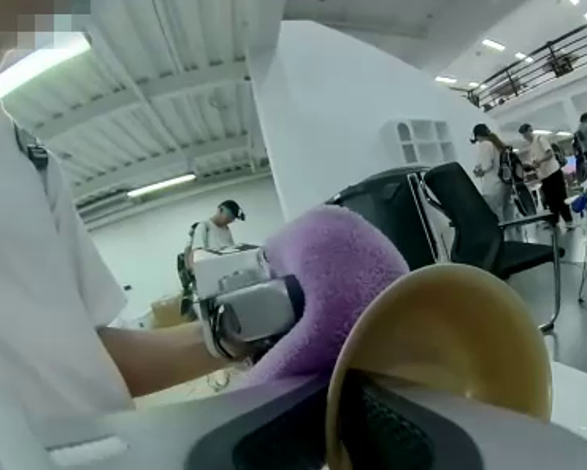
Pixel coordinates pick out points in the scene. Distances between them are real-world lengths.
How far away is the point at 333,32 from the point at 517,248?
367.0 cm

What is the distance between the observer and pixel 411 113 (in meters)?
3.051

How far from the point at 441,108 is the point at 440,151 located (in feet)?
3.134

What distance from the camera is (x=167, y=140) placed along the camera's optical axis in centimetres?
352.3

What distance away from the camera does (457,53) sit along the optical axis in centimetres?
517.9

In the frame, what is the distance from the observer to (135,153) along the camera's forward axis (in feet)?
11.684

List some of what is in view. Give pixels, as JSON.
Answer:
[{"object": "tan bowl", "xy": [452, 340]}]

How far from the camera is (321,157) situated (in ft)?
8.950

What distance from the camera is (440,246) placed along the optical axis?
1419 mm

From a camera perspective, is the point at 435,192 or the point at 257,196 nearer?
the point at 435,192

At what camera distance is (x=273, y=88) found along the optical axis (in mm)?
1862

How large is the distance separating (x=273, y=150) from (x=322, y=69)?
1.833 m

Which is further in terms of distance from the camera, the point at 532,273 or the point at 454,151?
the point at 454,151

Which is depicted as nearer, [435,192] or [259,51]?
[435,192]

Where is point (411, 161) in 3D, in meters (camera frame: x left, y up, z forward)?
(-1.475, 0.978, 2.783)

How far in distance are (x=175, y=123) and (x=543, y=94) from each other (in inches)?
283.65

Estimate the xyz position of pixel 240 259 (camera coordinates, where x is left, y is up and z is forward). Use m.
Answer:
(0.050, -0.023, 0.229)

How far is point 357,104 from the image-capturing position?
289.5cm
